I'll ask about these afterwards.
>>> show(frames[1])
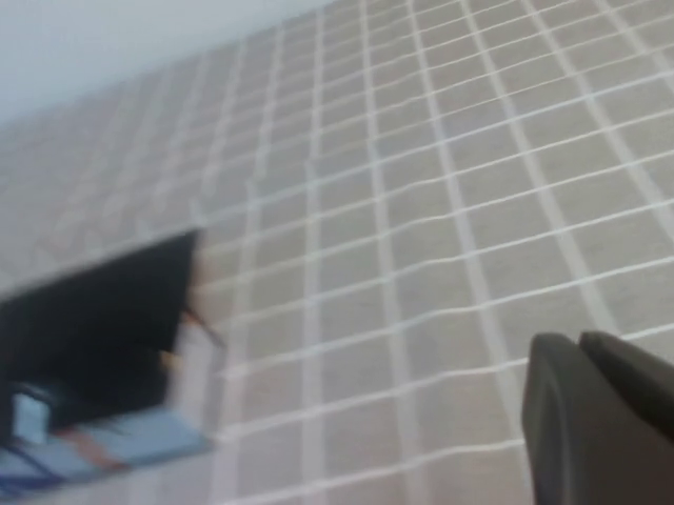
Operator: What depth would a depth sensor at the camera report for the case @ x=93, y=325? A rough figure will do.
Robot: 0.36 m
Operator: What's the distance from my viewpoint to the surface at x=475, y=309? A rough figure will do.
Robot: 0.30 m
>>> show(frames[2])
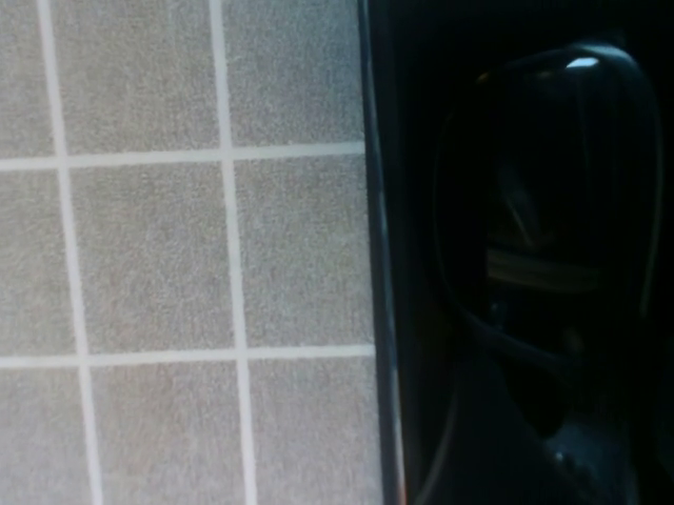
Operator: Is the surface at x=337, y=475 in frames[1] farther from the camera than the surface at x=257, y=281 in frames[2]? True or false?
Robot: true
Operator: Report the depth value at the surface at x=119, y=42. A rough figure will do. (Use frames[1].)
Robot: 0.70 m
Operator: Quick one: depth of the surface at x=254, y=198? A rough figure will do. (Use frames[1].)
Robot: 0.45 m
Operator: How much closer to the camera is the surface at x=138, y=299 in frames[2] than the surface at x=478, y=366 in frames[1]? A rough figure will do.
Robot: 0.13 m
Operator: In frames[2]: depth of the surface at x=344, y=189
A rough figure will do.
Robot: 0.15 m
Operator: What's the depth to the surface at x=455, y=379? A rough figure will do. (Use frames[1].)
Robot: 0.28 m
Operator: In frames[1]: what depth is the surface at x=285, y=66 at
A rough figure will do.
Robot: 0.59 m
